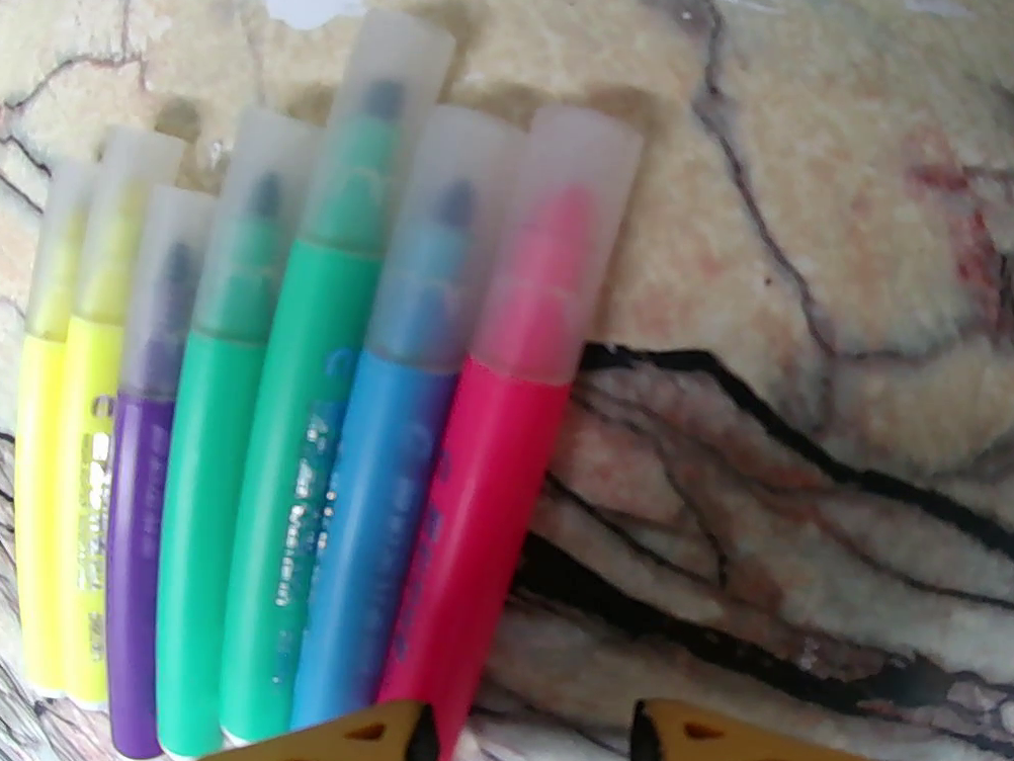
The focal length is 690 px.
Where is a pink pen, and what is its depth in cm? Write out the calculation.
Location: (582, 157)
Endpoints: (444, 431), (548, 461)
Apparent span = sqrt((548 - 444)^2 + (461 - 431)^2) = 108 px
Actual span ≈ 1.5 cm
Depth = focal length * actual span / apparent span = 690 * 1.5 / 108 = 9.6 cm
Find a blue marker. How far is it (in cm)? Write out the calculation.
Location: (446, 229)
Endpoints: (347, 410), (439, 434)
Apparent span = sqrt((439 - 347)^2 + (434 - 410)^2) = 95 px
Actual span ≈ 1.4 cm
Depth = focal length * actual span / apparent span = 690 * 1.4 / 95 = 10.2 cm
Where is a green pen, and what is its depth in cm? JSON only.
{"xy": [402, 56], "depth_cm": 9.8}
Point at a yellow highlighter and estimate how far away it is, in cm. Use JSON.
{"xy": [141, 160], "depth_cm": 10.4}
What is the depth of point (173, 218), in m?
0.100
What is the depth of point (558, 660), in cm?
10.4
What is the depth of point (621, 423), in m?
0.099
